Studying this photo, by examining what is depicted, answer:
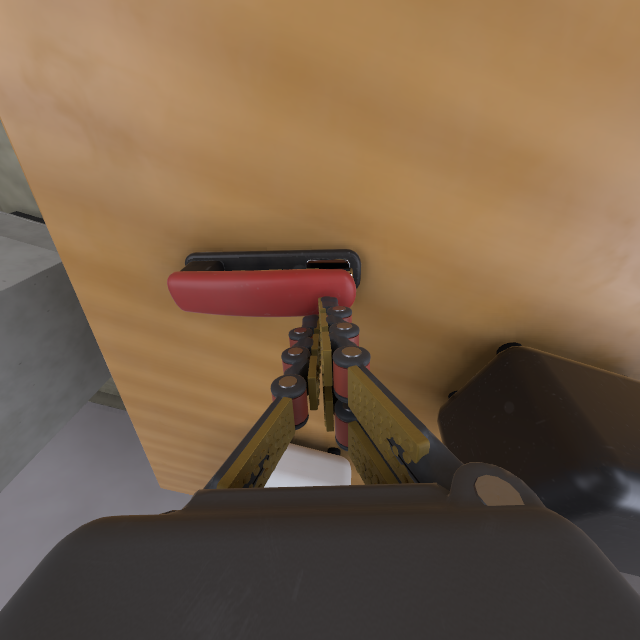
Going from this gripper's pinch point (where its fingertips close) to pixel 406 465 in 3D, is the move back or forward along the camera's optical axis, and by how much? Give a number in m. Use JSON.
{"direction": "back", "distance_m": 0.104}

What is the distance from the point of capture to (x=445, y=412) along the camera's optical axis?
0.261 metres

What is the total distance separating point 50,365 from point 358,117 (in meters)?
1.266

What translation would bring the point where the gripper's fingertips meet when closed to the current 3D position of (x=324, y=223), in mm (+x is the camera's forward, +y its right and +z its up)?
(18, 3, 82)

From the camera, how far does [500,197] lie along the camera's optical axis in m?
0.163

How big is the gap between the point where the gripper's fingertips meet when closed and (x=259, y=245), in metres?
0.093

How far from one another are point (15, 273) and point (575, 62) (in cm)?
119.8

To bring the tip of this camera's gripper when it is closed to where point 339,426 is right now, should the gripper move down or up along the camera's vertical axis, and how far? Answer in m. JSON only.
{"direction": "down", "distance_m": 0.035}

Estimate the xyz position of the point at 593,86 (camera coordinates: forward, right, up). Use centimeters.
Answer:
(12.8, 13.9, 11.8)

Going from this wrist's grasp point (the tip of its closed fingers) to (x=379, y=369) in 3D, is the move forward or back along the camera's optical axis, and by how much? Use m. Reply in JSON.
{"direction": "forward", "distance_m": 0.110}

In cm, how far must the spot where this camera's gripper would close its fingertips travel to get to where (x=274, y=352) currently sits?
12.7

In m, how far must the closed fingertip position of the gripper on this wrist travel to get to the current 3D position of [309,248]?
0.075

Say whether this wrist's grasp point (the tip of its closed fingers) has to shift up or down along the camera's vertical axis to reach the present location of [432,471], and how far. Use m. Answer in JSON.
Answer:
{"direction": "down", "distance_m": 0.024}

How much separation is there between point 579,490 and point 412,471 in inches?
6.13

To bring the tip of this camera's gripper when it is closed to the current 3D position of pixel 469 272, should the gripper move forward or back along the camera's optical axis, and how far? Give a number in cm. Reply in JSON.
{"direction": "forward", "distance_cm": 2.8}

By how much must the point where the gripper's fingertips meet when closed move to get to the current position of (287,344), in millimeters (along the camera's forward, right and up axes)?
(103, -35, -16)

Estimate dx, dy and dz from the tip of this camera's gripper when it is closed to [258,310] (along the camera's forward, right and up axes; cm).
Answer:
(1.6, -4.6, 1.8)

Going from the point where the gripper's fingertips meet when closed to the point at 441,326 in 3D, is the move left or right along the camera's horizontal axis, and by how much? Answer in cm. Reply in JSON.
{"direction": "right", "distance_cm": 11.1}

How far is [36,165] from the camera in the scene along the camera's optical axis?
0.611ft

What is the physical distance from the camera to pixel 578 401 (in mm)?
168
